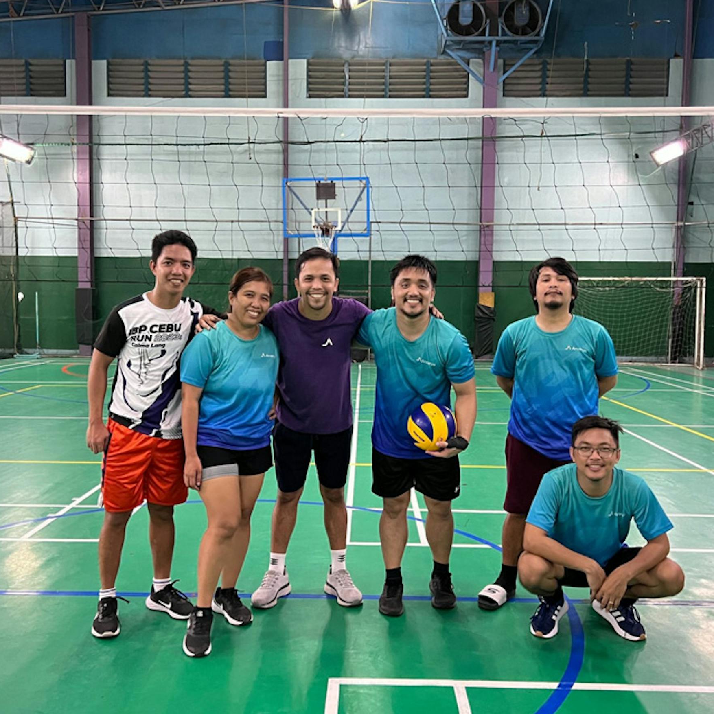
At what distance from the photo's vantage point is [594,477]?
276 cm

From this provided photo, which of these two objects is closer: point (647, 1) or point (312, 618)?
point (312, 618)

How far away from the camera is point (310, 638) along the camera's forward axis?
2.90 meters

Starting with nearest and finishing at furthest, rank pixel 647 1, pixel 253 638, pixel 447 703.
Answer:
1. pixel 447 703
2. pixel 253 638
3. pixel 647 1

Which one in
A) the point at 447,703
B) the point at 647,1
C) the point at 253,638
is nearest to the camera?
the point at 447,703

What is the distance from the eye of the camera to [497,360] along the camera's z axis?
10.8ft

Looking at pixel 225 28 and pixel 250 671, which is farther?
pixel 225 28

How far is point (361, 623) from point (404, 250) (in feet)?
43.0

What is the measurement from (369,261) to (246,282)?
12826 millimetres

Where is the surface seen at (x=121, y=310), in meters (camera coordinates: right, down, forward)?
(-1.11, -0.22, 2.88)

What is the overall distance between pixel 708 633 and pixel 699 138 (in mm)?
13001

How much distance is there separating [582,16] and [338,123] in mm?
6596

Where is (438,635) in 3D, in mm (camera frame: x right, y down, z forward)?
(392, 1342, 2949)

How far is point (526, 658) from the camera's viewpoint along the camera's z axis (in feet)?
9.07

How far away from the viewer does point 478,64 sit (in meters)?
15.2

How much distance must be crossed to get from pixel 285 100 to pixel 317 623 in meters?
14.7

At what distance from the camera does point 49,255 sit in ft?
52.2

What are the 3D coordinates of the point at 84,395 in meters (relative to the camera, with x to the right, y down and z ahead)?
(-4.47, 0.64, 10.06)

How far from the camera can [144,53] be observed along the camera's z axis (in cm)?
1564

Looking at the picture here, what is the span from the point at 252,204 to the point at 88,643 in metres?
13.7

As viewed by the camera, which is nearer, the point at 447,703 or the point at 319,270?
the point at 447,703

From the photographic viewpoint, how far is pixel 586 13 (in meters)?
14.9

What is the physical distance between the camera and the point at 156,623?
3.03m
